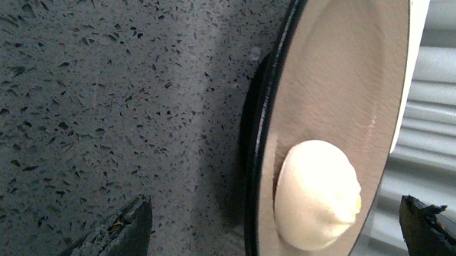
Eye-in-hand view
**how much left or right till im lined up with the plate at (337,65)
Measure in centimeters. Answer in a sentence.**
Relative to the jaws, the side-to-side position of the plate is 5.4 cm to the right.

**2.1 cm forward along the gripper axis — would that still leave it short of the bun? (yes/no)**
yes

**In order to align with the bun, should the arm translate left or right? Answer in a sentence.**
Relative to the gripper, the bun is on the right.

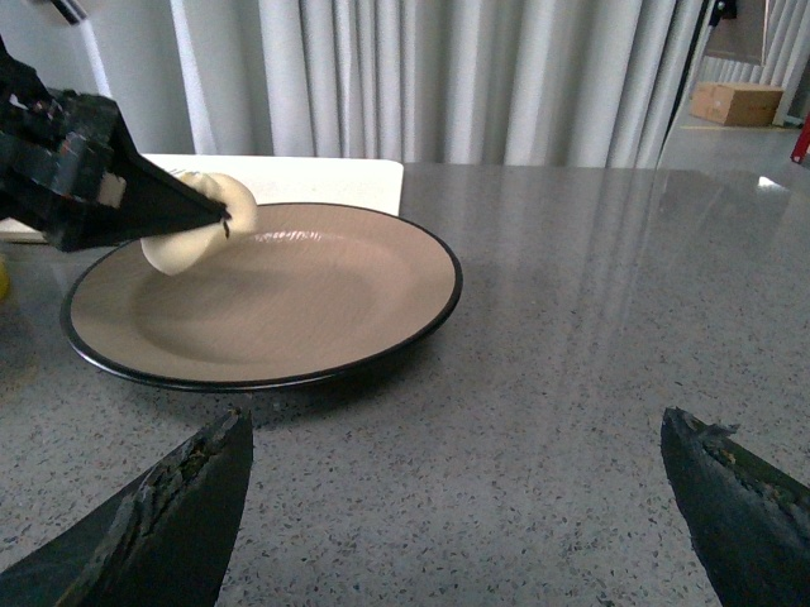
**how much left or right till im lined up with the plate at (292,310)
Measure in centimeters. Answer in a sentence.**
Relative to the jaws, the side-to-side position of the plate is 8.1 cm to the left.

**50 cm forward along the gripper axis — would that still leave it short of the plate? (yes/no)**
no

**In order to align with the bun, should the arm translate left or right? Answer in a sentence.**
Relative to the gripper, the bun is on the left.

